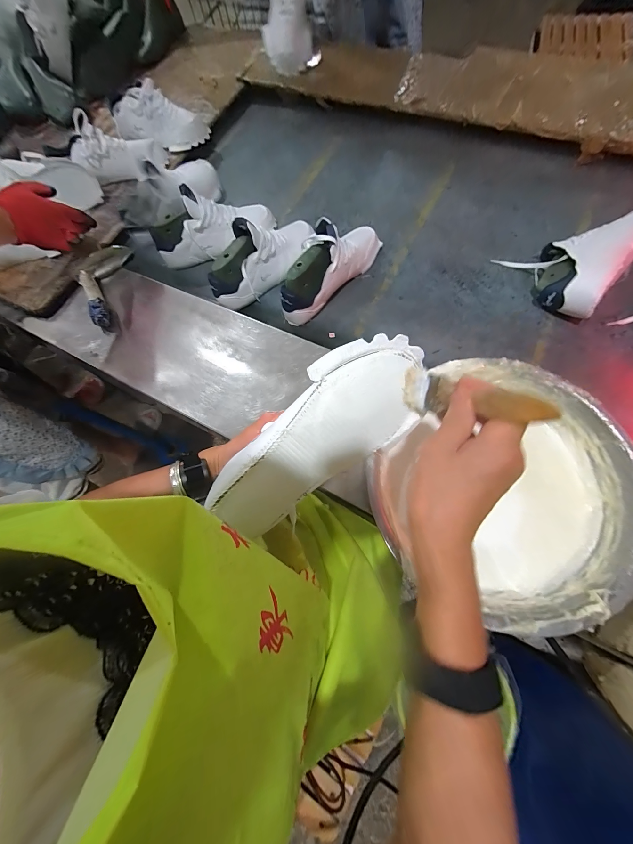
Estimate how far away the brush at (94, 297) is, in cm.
62.5
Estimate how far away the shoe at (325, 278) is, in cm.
58.6
